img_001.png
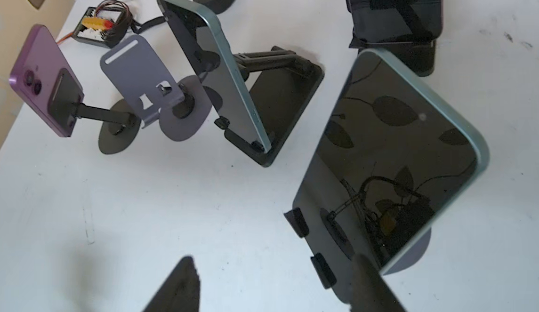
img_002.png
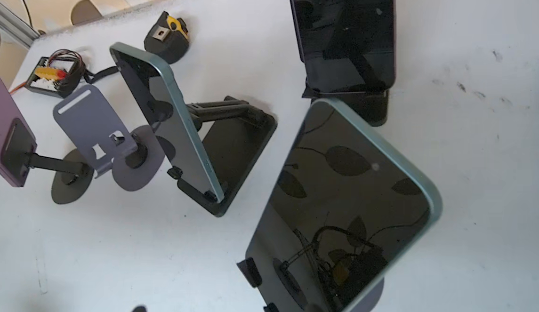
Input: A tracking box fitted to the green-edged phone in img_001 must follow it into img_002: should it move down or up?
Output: Down.
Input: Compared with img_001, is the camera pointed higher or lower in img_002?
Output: Higher.
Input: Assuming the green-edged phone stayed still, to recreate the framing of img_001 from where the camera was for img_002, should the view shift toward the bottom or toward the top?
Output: Toward the bottom.
